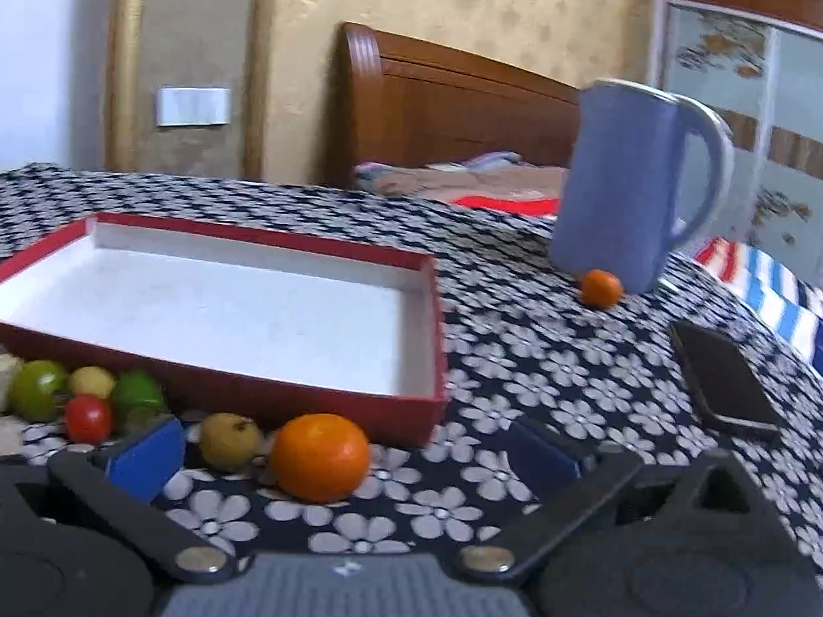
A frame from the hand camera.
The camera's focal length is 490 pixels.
Operator: Towing the small orange located at x=318, y=460 and the blue jug located at x=617, y=220 away from the lens together, is the blue jug located at x=617, y=220 the trailing one? Format: JSON
Robot: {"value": "no"}
Operator: In this frame rotated by 180 degrees, is the small orange located at x=318, y=460 to the left or right of the blue jug located at x=617, y=220? Format: JSON
Robot: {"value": "right"}
Operator: If the camera's near clipping plane were pushed steadily outward, which of the blue jug located at x=617, y=220 or the black phone located at x=730, y=401 would get clipped first? Format: JSON
Robot: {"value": "the black phone"}
Operator: To drag a cursor across this photo from the small orange located at x=318, y=460 to the black phone located at x=730, y=401, which way would you move the mouse, left or right? Format: JSON
Robot: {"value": "right"}
Operator: Tearing strips off a print of this image starting at its top, which of the blue jug located at x=617, y=220 or the black phone located at x=730, y=401 is torn away first? Format: JSON
Robot: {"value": "the blue jug"}
Operator: Would the blue jug located at x=617, y=220 be in the half of this photo touching the neighbouring image if the neighbour went on the right? Format: JSON
Robot: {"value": "yes"}
